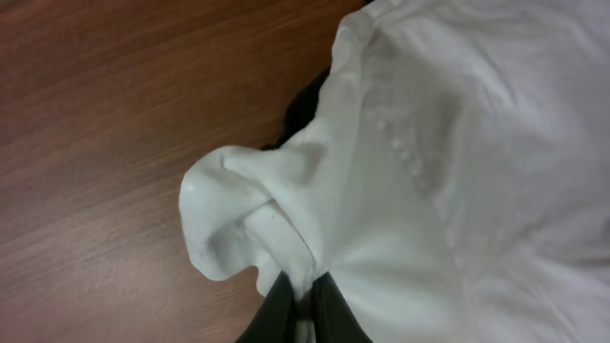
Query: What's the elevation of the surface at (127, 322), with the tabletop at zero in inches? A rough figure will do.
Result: About 0 in
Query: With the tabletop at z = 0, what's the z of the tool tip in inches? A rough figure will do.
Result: About 7 in
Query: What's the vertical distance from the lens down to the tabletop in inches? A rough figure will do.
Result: About 11 in
